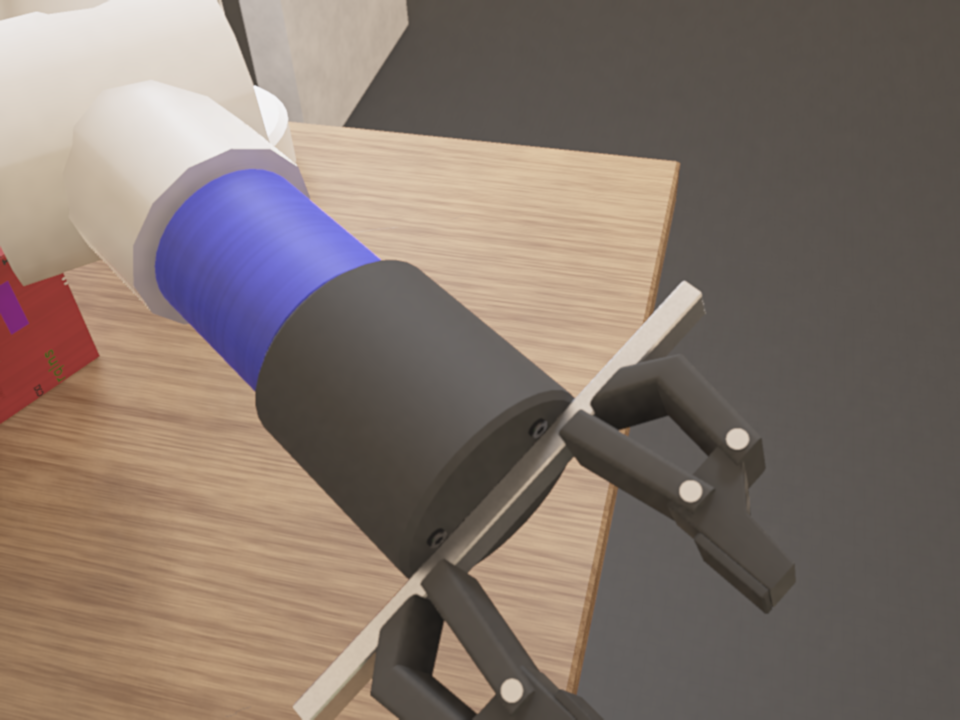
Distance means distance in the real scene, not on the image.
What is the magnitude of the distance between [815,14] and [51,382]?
205.4cm

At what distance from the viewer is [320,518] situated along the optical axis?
1.314 ft

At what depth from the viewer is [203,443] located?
43.2 centimetres

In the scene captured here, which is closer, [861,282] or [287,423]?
[287,423]

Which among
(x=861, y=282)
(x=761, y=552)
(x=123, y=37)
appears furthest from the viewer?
(x=861, y=282)

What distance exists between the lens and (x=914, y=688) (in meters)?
1.062

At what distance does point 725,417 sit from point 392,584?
196 millimetres

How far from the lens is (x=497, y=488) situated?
23.3 cm

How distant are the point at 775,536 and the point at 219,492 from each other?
93.3cm

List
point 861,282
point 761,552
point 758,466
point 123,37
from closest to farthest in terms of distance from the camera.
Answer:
point 761,552 < point 758,466 < point 123,37 < point 861,282

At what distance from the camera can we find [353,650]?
0.228 metres

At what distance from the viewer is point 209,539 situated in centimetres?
39.6

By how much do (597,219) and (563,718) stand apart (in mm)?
361

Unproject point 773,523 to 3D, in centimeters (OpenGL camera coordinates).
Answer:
(35.8, -19.9, -121.9)

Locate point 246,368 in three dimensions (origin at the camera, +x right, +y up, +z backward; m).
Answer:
(-0.060, -0.002, -0.257)

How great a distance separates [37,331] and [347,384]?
267 mm

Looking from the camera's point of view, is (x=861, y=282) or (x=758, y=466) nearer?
(x=758, y=466)

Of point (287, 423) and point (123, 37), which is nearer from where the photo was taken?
point (287, 423)

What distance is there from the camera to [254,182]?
274 millimetres

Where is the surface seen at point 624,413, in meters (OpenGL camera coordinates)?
(0.034, -0.013, -0.238)

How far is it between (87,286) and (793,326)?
3.796 feet

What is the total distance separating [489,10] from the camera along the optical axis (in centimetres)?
222.1

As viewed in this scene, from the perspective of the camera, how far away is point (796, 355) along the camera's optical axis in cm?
142.0
